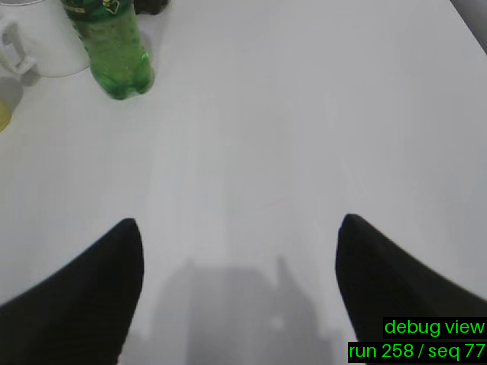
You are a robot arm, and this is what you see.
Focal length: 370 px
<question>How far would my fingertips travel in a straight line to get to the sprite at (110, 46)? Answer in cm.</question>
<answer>around 26.9 centimetres</answer>
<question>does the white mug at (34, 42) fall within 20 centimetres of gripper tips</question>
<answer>no</answer>
